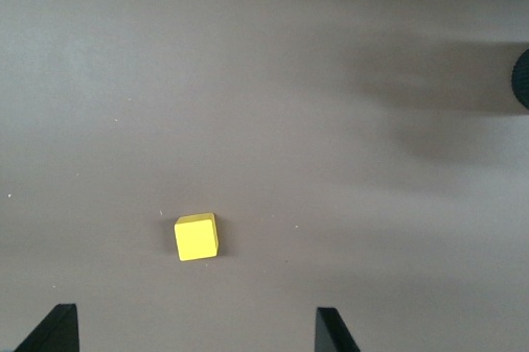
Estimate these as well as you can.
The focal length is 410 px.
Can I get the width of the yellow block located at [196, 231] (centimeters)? about 5.4 centimeters
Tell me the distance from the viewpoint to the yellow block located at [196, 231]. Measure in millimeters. about 526 millimeters
